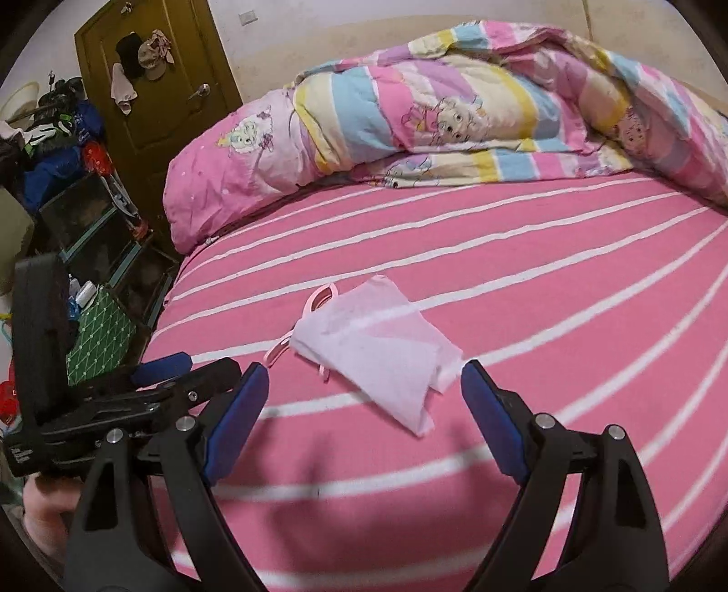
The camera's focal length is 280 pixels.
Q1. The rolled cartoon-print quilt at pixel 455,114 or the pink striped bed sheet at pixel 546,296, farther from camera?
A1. The rolled cartoon-print quilt

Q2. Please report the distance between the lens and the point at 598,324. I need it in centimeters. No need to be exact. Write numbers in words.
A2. Eighteen centimetres

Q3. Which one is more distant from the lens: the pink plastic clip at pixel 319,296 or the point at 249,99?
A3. The point at 249,99

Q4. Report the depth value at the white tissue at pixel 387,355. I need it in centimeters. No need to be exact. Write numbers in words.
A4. Eighteen centimetres

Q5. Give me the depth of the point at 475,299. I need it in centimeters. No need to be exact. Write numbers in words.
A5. Twenty-three centimetres

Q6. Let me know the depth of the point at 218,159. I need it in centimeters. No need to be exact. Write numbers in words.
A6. Forty-one centimetres

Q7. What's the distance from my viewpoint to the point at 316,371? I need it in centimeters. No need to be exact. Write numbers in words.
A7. Twenty-two centimetres

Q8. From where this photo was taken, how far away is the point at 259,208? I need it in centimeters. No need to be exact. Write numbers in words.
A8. Forty-five centimetres

